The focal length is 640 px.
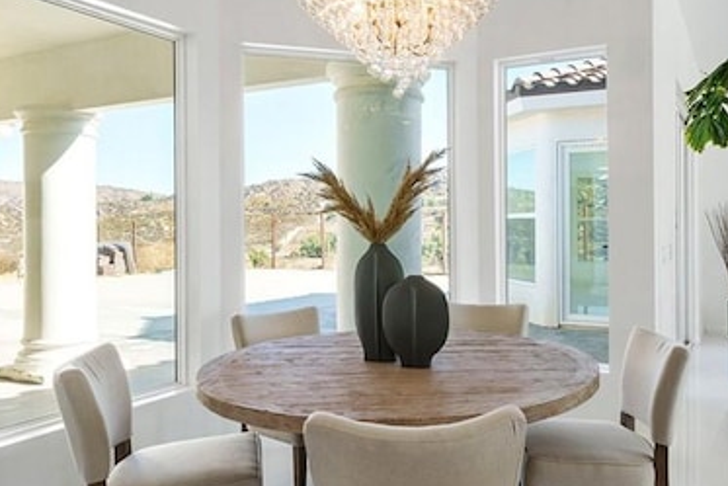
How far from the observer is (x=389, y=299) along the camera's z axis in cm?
236

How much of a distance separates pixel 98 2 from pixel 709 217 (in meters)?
6.67

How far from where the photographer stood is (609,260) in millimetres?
3882

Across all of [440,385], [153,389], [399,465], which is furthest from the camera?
[153,389]

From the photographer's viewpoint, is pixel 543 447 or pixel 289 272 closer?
pixel 543 447

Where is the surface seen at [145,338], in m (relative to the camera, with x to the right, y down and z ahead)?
(-1.20, 0.53, 3.76)

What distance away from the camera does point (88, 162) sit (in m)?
3.45

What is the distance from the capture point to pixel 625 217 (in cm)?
382

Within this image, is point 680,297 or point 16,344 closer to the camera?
point 16,344

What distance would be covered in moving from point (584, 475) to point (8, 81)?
2.93 meters

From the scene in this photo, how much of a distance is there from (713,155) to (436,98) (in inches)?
177

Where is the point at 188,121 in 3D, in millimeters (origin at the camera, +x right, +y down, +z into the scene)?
(-1001, -706, 3844)

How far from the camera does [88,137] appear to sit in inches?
136

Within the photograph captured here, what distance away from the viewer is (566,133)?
189 inches

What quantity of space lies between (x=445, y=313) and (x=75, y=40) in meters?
2.35

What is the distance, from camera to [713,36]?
5.63 m

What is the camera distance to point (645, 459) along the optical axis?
2174 mm

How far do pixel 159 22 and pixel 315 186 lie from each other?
4.50ft

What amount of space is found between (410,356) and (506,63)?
8.90 feet

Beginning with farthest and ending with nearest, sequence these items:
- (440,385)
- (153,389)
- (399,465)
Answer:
(153,389), (440,385), (399,465)

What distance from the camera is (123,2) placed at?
11.1 ft

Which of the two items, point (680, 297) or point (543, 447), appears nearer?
point (543, 447)

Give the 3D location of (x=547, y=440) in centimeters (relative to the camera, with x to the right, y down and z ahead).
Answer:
(67, 72, 229)
